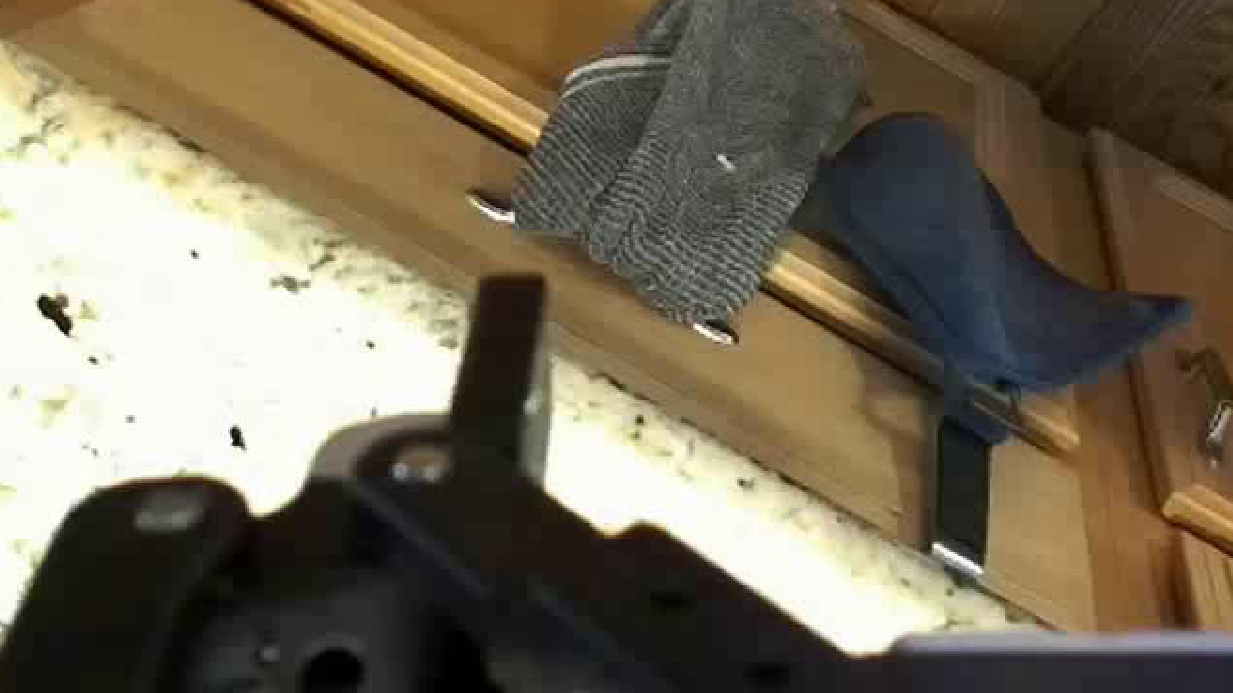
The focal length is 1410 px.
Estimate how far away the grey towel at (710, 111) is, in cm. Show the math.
Physical size ~ 11.1 cm
Opposite edges: (602, 55), (815, 167)
Size in the image = sqrt((815 - 602)**2 + (167 - 55)**2) = 241 px
Depth = focal length * physical size / size in the image = 1410 * 11.1 / 241 = 64.9 cm
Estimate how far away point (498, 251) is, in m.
0.56
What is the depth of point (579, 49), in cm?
80.2
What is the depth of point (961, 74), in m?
1.16
